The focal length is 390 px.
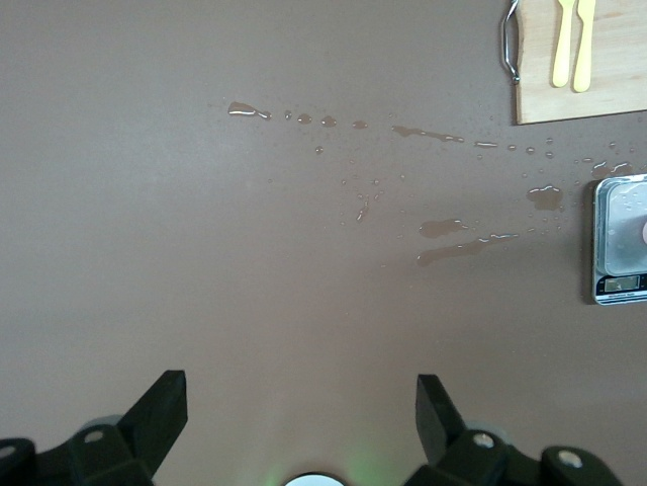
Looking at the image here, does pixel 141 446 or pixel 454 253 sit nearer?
pixel 141 446

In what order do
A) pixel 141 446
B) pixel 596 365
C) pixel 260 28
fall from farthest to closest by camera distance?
pixel 596 365
pixel 260 28
pixel 141 446

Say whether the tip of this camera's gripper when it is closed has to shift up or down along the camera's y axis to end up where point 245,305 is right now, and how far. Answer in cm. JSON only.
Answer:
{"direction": "down", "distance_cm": 3.3}

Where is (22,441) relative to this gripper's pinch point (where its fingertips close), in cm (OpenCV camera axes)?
(-6.7, -1.3, -6.5)

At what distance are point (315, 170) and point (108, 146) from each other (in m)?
0.317

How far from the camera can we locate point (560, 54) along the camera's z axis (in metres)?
0.555

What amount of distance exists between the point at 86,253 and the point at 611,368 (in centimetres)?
90.1

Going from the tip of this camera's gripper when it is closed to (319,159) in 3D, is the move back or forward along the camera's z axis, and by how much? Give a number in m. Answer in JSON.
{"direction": "forward", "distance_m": 0.435}

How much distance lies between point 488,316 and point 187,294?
0.500 m

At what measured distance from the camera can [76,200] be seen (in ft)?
1.988

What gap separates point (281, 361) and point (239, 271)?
17.1 centimetres

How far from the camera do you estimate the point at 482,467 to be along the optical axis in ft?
0.307

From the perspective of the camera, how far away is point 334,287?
64.0cm

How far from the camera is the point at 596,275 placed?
0.614 meters

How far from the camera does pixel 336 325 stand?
2.141ft

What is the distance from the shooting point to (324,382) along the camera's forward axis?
67.2 cm

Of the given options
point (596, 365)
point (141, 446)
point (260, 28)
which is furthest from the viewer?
point (596, 365)

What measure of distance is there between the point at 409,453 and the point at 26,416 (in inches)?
26.61

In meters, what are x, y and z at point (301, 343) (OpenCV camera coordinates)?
(-0.042, 0.161, 0.658)

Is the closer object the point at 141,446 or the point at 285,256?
the point at 141,446

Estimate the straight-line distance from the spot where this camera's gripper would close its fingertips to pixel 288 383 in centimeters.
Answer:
53.8

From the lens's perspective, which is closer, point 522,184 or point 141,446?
point 141,446

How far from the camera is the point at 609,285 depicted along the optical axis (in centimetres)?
61.7

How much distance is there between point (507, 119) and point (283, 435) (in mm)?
641

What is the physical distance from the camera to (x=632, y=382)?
2.225ft

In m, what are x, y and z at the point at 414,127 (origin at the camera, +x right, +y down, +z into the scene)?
(0.133, -0.181, 0.591)

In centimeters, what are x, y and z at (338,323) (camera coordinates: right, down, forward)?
(1.9, 12.6, 65.2)
